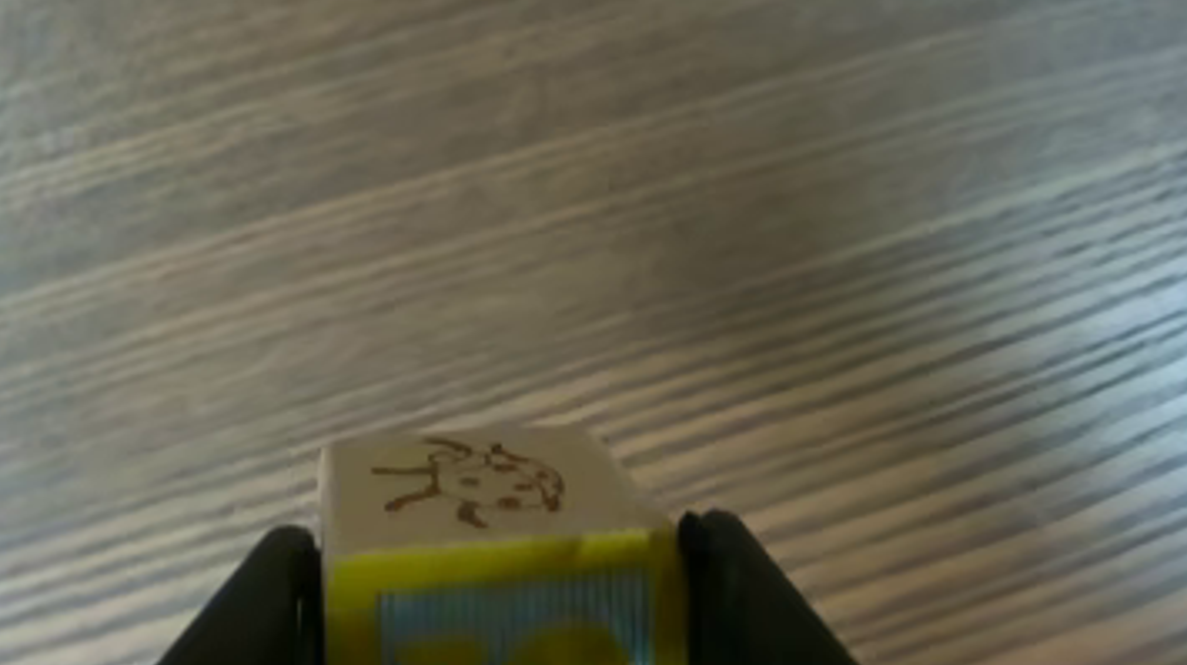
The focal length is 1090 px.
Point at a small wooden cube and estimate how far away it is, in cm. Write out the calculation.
Location: (506, 583)
Opposite edges: (326, 611), (683, 611)
Size in pixels = 683 - 326 = 357 px
Actual size ~ 2.7 cm
Distance from the camera = focal length * actual size / size in pixels = 1090 * 2.7 / 357 = 8.2 cm
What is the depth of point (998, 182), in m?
0.206
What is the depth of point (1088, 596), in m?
0.236
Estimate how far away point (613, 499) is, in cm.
9.2
